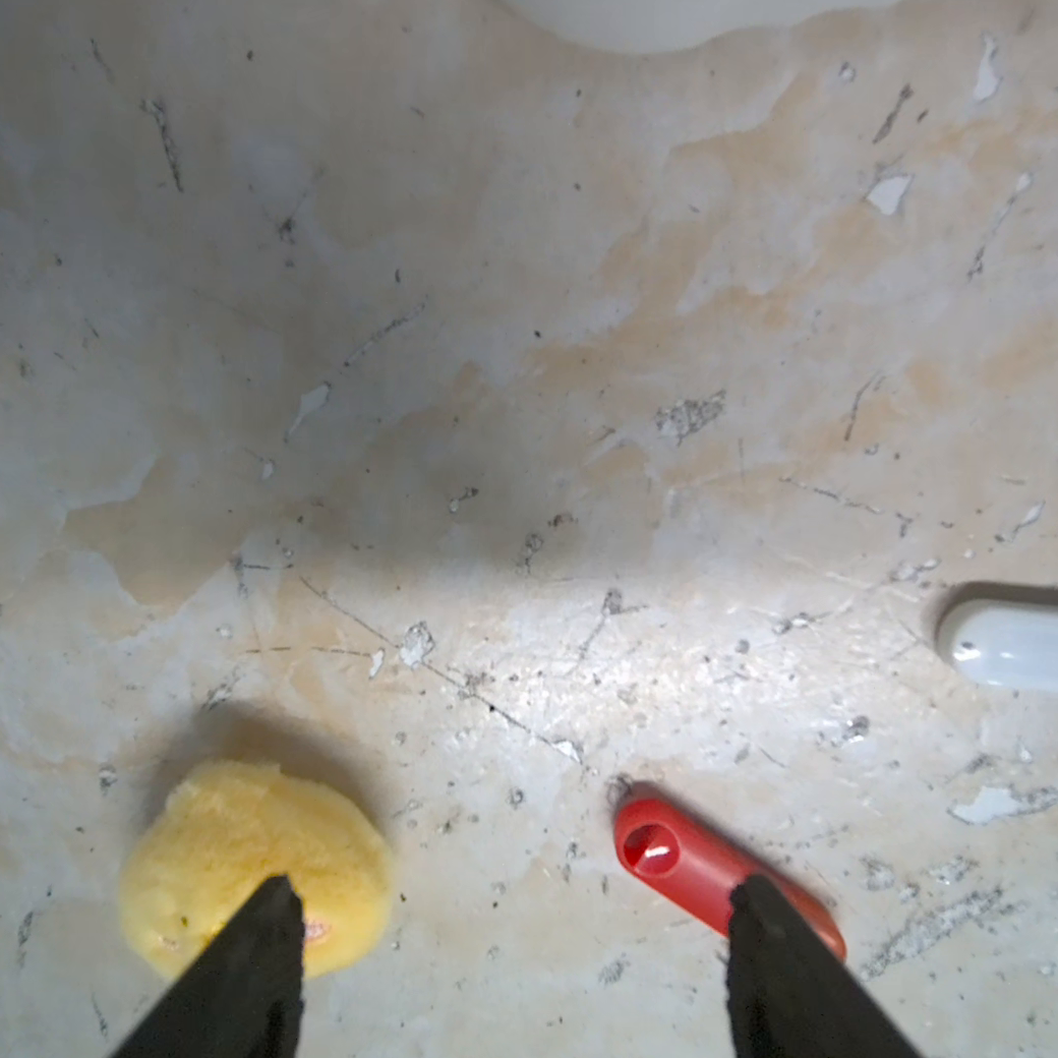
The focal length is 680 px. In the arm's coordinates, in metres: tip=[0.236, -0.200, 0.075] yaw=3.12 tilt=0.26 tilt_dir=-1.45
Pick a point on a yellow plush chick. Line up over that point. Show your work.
Yellow plush chick: pixel (248, 825)
Going straight down, the gripper lands at: (551, 688)
Gap right in the picture ≈ -0.065 m
Gap up in the picture ≈ -0.020 m
Picture right, in the arm's axes = (cos(yaw), sin(yaw)) = (cos(3.12), sin(3.12)) = (-1.000, 0.022)
Picture up, in the arm's axes = (-sin(yaw), cos(yaw)) = (-0.022, -1.000)
Move = gap right · picture right + gap up · picture up = -0.065 · (-1.000, 0.022) + (-0.020) · (-0.022, -1.000) = (0.065, 0.019) m
Goal = tip + move = (0.236, -0.200) + (0.065, 0.019) = (0.301, -0.181) m
Distance to move = √(0.065² + 0.019²) = 0.068 m
Lined up already (within 0.02 m)? 0.068 ≥ 0.02, so no
